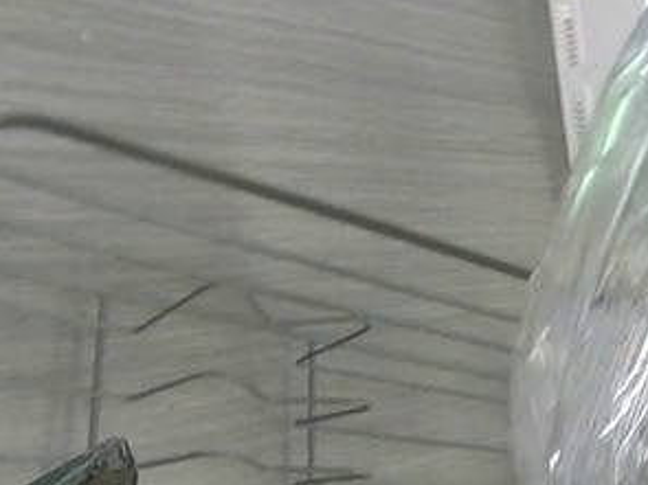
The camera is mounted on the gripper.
I want to know how far the point at <97, 310> is from the camera. Give it in cm. Roughly is fine.
Answer: 40 centimeters.
Which one is closer up, the point at <227, 426> or the point at <442, 218>?
Answer: The point at <227, 426>.
Distance of the point at <442, 218> relative to the point at <229, 442> in cm? Roughly is fine.
Answer: 22 centimeters.
Please report the distance between the lens and the point at <370, 145>. Give it in cm. Roughly is fine.
Answer: 54 centimeters.
Is the point at <233, 104> more distant from the camera than 30 centimeters? Write 1 for yes and 0 for no.
Answer: 1
